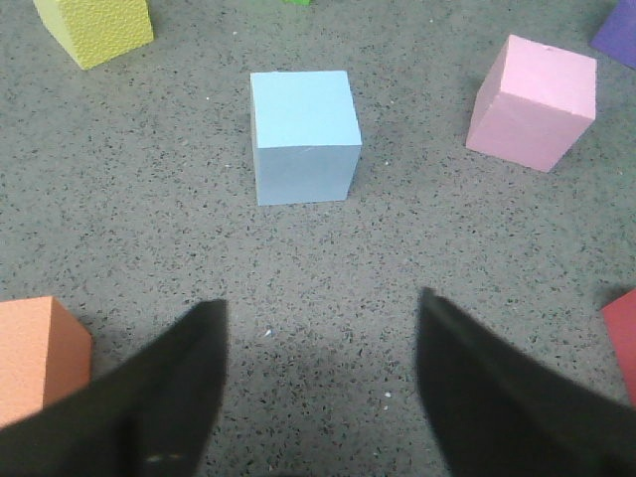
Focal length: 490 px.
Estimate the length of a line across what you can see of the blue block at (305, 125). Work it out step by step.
Actual span ≈ 8.2 cm
Endpoints: (303, 72), (309, 202)
Span in the image = √((309 − 303)² + (202 − 72)²) = 130 px
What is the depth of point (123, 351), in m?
0.266
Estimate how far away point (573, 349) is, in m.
0.293
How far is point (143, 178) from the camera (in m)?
0.322
